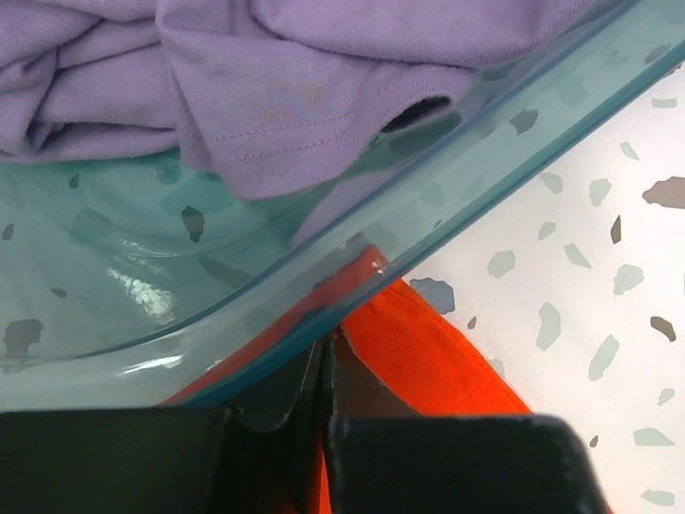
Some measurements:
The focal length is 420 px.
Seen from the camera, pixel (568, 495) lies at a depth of 0.03 metres.
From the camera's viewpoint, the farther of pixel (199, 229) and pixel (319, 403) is pixel (199, 229).
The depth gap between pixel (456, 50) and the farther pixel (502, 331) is 0.06 metres.
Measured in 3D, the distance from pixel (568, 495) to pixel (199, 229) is 0.14 metres.
